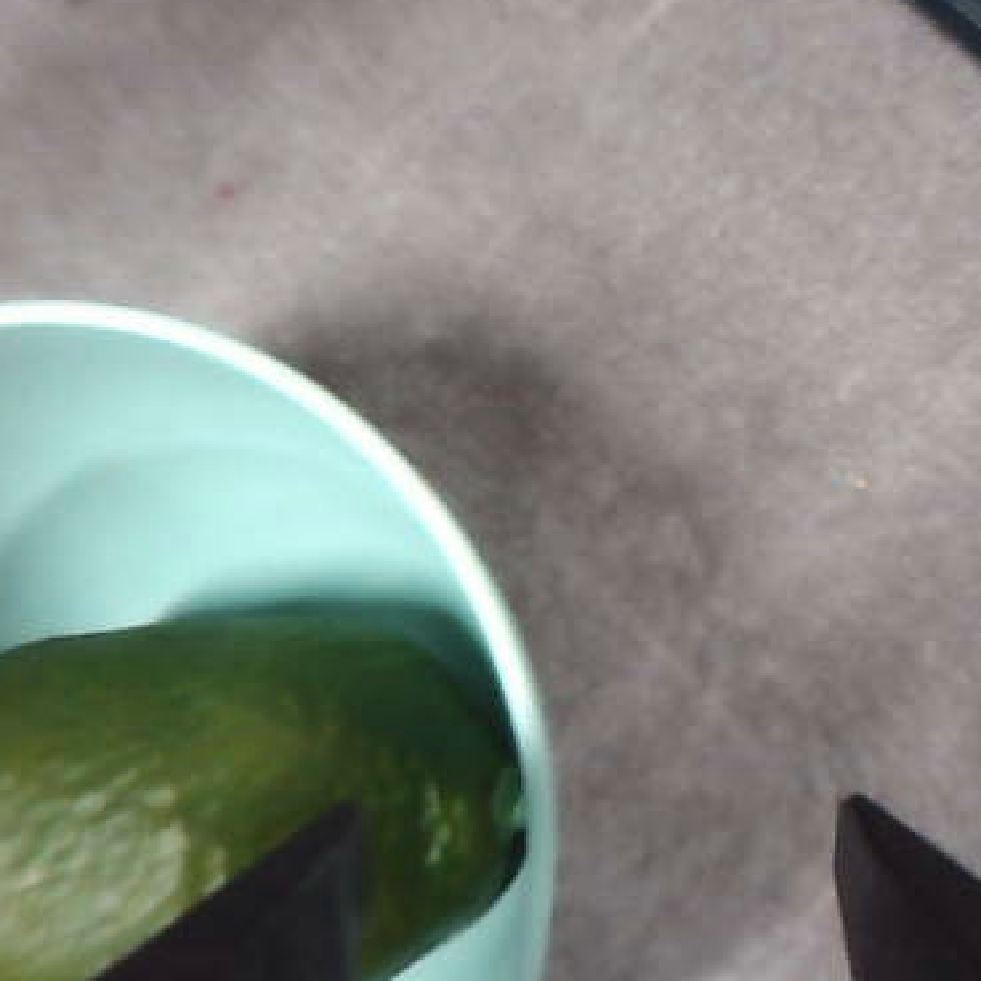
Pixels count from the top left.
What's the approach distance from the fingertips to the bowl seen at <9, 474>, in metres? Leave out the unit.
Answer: 0.057
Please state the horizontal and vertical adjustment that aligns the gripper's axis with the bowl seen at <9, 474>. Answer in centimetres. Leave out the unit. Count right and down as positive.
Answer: [-8.3, -2.1]
